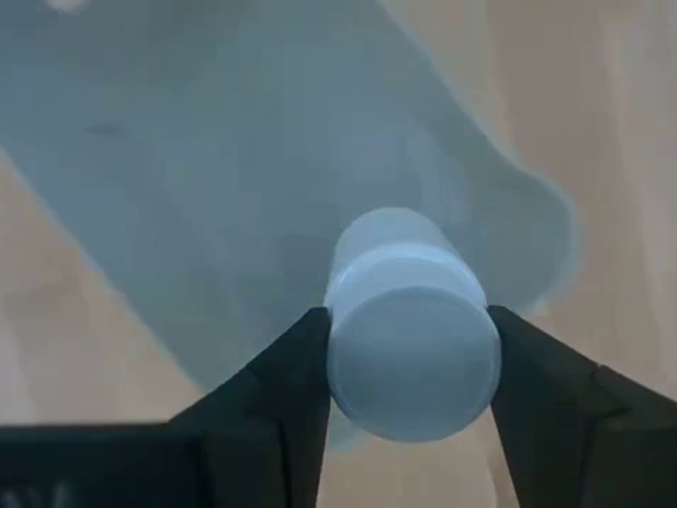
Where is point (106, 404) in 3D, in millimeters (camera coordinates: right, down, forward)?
(-128, 83, 254)

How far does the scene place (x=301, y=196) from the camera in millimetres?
230

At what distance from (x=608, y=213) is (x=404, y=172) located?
0.102 m

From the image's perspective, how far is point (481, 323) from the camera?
8.5cm

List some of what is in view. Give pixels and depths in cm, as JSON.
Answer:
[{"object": "white bottle", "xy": [404, 332], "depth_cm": 8.4}]

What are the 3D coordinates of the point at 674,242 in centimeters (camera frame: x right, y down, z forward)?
(16.5, -0.6, 21.9)

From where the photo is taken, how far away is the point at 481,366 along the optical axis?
0.086 m

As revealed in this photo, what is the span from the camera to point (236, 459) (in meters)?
0.043

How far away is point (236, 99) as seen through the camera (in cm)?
22.6

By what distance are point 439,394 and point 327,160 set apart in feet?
0.526

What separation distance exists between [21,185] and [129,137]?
2.55 inches

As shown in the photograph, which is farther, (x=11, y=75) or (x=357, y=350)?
(x=11, y=75)

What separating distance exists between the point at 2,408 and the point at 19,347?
0.038 metres

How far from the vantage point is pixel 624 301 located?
224mm

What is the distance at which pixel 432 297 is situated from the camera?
83 millimetres

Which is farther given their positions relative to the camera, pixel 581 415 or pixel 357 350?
pixel 357 350

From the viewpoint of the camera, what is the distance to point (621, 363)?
229mm

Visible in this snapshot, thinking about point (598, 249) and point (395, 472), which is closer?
point (598, 249)
